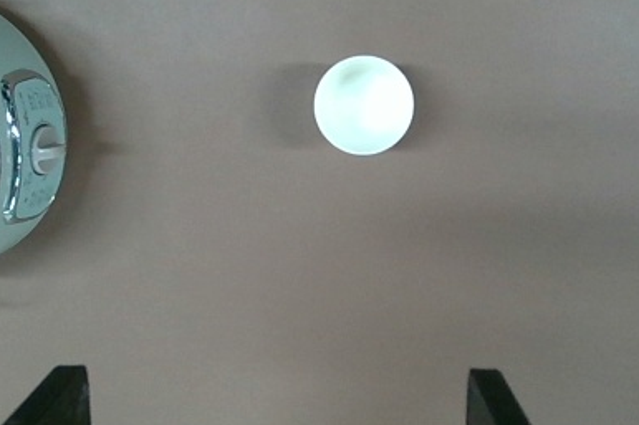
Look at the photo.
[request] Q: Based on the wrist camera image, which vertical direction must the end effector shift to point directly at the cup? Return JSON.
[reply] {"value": "up"}
